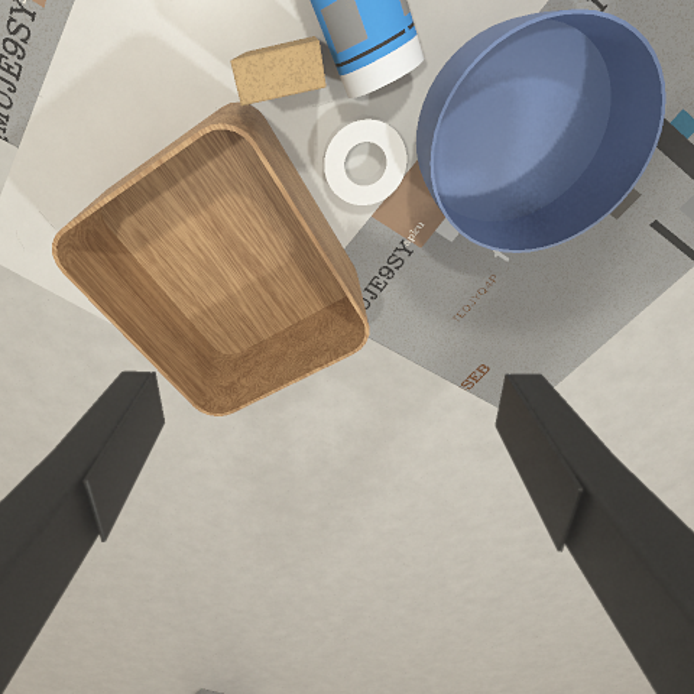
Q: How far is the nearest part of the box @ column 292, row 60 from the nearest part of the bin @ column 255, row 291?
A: 12 millimetres
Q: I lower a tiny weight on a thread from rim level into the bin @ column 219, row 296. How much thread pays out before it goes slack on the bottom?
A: 87 millimetres
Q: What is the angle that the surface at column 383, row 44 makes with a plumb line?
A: 83°
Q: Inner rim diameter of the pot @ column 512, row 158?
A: 144 millimetres
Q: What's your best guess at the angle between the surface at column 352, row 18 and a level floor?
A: 20°
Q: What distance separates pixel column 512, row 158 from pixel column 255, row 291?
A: 237 millimetres
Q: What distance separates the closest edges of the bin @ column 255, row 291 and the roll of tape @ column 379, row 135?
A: 18 millimetres
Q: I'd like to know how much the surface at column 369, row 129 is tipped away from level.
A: 0°
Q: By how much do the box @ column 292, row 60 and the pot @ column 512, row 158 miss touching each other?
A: 76 millimetres
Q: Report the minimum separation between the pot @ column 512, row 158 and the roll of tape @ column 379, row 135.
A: 9 millimetres
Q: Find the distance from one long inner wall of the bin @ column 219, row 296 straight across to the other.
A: 155 millimetres
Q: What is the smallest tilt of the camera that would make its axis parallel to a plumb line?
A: 34°
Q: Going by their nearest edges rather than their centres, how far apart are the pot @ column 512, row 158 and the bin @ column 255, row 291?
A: 81 millimetres
